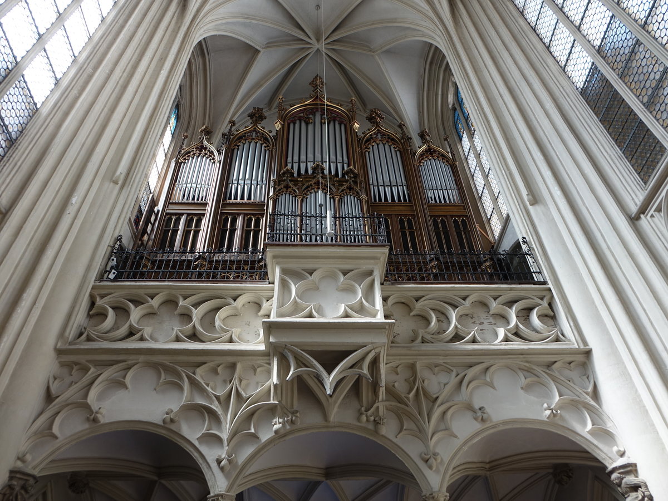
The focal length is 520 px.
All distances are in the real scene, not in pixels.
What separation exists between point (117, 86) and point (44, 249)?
2.80m

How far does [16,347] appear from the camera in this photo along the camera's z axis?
183 inches

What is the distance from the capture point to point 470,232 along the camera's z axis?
891 centimetres

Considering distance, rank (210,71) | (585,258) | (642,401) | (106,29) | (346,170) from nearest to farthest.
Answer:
(642,401) → (585,258) → (106,29) → (346,170) → (210,71)

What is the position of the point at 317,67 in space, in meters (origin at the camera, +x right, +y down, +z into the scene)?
(-0.47, -5.03, 14.33)

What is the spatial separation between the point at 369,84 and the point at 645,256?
10.3m

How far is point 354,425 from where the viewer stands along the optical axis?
5.14 m

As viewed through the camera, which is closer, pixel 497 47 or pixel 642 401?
pixel 642 401

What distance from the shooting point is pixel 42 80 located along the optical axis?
19.4 ft

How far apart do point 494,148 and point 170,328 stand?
505 cm

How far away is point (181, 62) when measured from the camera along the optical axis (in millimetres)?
8656

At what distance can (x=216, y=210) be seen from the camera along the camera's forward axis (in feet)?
29.7

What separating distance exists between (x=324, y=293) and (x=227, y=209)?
4049 millimetres

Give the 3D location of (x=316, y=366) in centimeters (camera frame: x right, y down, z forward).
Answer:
(-17, 112, 504)

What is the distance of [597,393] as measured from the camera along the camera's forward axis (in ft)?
17.3

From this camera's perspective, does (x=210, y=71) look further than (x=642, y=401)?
Yes

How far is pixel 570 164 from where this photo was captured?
6.27 m

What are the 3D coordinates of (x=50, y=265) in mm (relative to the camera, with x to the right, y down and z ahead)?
(-2834, 148, 5227)

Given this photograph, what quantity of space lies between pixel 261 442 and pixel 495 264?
448 centimetres

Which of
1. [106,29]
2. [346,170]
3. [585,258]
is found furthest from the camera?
[346,170]

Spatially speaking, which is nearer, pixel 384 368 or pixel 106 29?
pixel 384 368

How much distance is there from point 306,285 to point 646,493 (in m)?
3.65

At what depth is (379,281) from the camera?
587 cm
